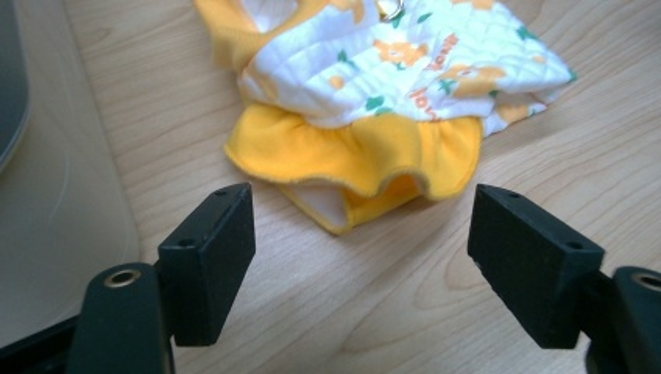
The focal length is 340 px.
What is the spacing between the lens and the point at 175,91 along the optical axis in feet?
0.58

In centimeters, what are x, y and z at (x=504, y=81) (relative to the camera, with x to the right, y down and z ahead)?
(7.5, -4.5, 14.5)

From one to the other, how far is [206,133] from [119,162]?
0.133ft

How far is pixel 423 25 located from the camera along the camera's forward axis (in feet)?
0.60

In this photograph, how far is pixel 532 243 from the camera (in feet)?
0.24

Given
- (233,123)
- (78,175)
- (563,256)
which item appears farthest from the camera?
(233,123)

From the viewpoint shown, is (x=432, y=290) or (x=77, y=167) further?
(x=432, y=290)

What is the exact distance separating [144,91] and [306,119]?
0.10m

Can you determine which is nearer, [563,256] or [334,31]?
[563,256]

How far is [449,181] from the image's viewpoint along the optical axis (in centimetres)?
13.6

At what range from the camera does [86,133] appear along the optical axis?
12.2 centimetres

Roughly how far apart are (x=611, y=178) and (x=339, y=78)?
5.44 inches

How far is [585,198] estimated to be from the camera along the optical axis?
0.15 m

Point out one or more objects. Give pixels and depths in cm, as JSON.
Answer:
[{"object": "garment", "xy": [390, 70], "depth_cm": 16.5}]

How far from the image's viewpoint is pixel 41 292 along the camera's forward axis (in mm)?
87

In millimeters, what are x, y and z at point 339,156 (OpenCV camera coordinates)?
(3, -13, 140)

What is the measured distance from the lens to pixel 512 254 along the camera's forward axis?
8.0 centimetres

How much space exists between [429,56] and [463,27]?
2.5 cm
